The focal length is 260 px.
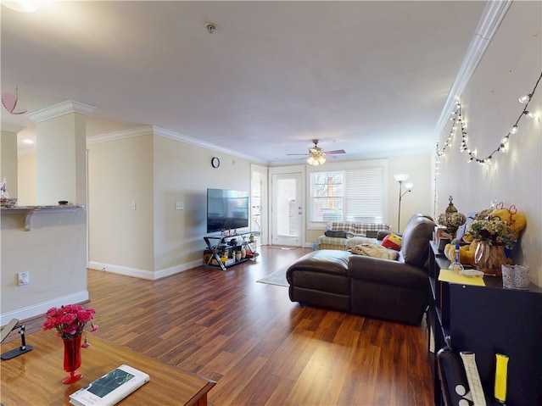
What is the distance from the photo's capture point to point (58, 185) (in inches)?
132

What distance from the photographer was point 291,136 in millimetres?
4671

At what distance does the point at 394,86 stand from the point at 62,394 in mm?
3301

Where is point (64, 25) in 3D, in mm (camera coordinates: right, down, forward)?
(-1371, -1180, 1748)

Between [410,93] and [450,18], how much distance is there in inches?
49.1

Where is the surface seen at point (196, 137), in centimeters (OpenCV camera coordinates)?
(-135, -118, 476)

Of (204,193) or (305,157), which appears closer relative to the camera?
(204,193)

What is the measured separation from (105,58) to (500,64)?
2.83 m

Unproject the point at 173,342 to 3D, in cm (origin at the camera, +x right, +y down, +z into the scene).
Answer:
(-87, 124, 235)

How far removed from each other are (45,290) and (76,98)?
221cm

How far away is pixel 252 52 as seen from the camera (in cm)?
204

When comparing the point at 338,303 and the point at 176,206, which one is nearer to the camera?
the point at 338,303

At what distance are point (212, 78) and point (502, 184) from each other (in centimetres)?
238

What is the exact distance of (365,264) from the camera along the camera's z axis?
277cm

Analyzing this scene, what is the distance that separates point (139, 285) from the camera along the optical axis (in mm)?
3944

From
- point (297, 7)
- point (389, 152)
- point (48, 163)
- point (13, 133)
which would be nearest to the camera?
point (297, 7)

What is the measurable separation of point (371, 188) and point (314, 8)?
17.4 feet

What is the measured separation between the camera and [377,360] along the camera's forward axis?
6.76 feet

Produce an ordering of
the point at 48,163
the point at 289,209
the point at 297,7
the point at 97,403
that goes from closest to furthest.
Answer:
the point at 97,403 → the point at 297,7 → the point at 48,163 → the point at 289,209

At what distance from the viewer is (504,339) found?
108 centimetres

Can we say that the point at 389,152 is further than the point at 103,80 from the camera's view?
Yes

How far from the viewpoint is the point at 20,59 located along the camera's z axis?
216 centimetres

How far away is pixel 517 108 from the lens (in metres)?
1.36
